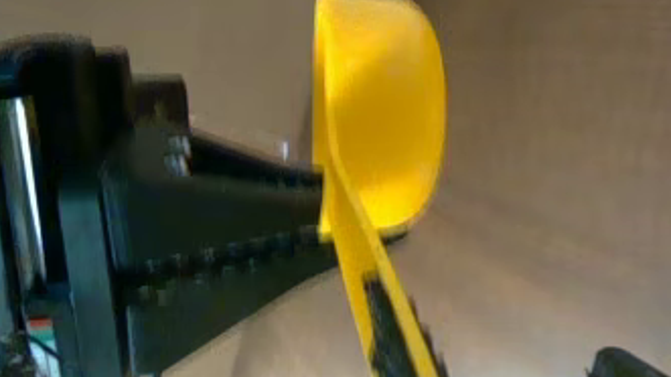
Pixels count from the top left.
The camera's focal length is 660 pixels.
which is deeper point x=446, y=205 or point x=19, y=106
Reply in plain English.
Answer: Point x=446, y=205 is more distant.
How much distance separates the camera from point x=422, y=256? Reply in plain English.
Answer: Depth: 57.5 centimetres.
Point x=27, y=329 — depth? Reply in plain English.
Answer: The depth is 14.4 centimetres.
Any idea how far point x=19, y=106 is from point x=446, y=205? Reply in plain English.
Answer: Just about 45.0 centimetres.
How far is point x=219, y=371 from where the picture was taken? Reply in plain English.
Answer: It's about 95.5 centimetres away.
